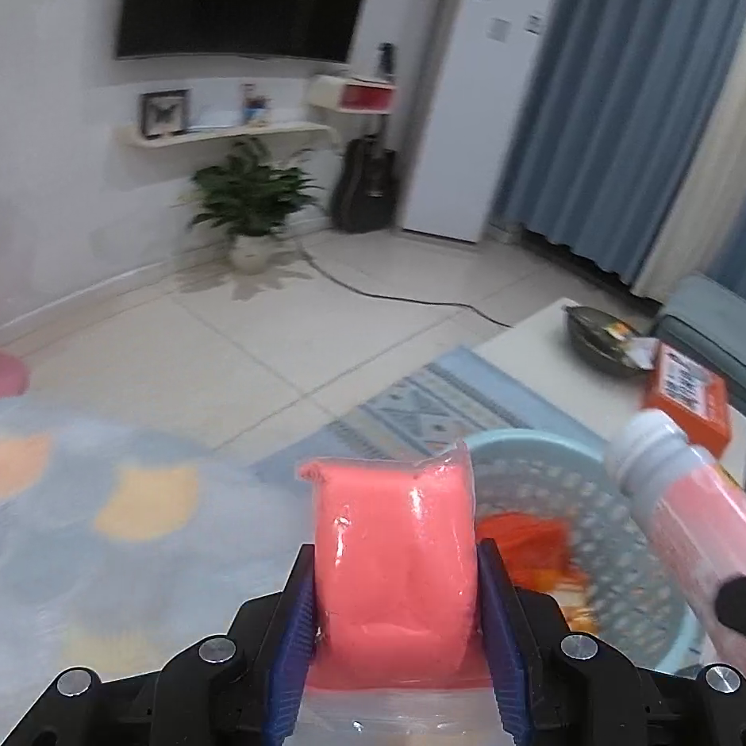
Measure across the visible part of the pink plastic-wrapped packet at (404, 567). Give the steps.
Real size: about 3.5 cm
Opposite edges: (316, 574), (476, 562)
Size in the image = sqrt((476 - 316)^2 + (574 - 562)^2) = 160 px
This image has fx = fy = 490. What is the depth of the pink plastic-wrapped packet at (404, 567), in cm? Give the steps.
Distance from the camera = focal length * real size / size in the image = 490 * 3.5 / 160 = 10.7 cm
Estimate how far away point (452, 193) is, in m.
2.35
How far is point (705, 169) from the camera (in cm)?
186.5
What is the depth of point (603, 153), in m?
2.15
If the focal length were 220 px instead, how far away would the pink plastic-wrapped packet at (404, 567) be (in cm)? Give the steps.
Distance from the camera = focal length * real size / size in the image = 220 * 3.5 / 160 = 4.8 cm
